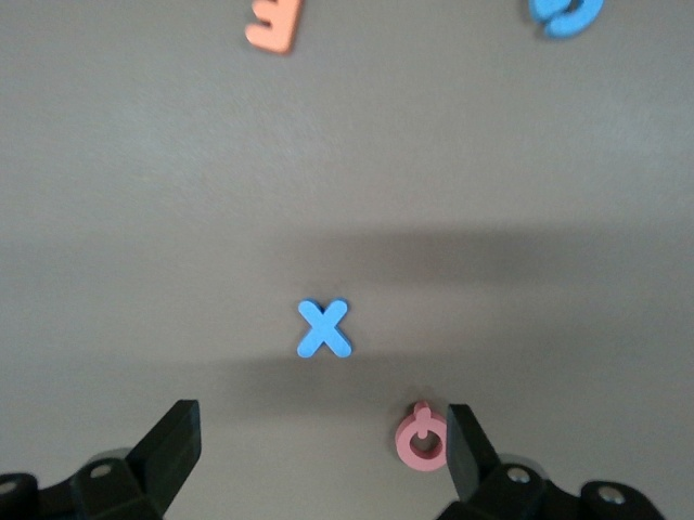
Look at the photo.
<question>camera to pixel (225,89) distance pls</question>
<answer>Approx. 212 millimetres</answer>
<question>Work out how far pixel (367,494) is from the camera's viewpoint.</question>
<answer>Approx. 248 millimetres</answer>
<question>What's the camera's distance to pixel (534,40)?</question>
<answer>Approx. 205 millimetres</answer>
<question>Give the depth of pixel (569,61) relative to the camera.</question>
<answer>Approx. 206 millimetres</answer>
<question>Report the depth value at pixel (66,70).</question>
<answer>Approx. 212 millimetres</answer>
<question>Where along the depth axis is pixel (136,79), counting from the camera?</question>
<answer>Approx. 212 millimetres</answer>
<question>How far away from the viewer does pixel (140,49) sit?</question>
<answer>Approx. 210 millimetres</answer>
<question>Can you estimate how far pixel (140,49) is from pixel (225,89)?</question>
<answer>Approx. 47 millimetres</answer>
